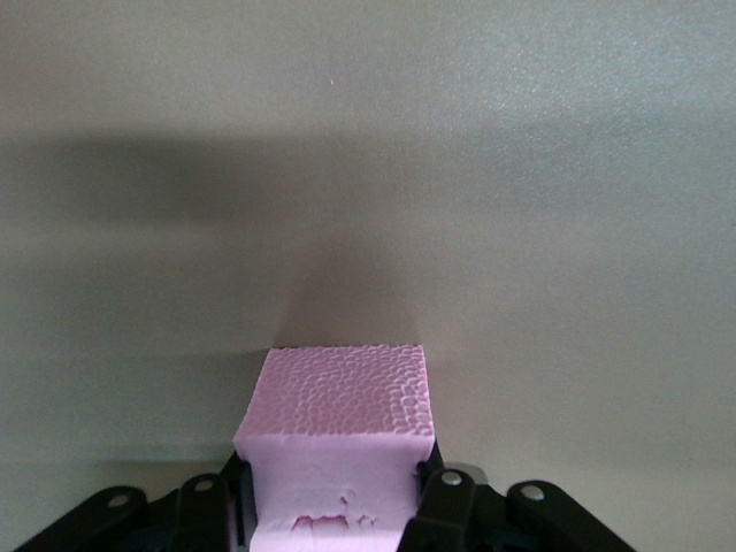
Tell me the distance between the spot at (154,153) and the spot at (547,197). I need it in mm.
The segment joining the spot at (154,153) and the spot at (547,197) has a length of 140 mm.
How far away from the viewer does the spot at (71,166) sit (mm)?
From the lens, the spot at (71,166) is about 158 mm away.
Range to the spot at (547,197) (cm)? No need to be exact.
The range from the camera to the spot at (547,197) is 16 cm.
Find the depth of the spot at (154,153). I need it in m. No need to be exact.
The camera is separated from the spot at (154,153) by 0.16 m.
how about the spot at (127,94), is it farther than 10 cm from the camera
yes
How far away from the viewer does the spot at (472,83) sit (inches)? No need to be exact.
The estimated depth of the spot at (472,83) from the camera is 6 in.
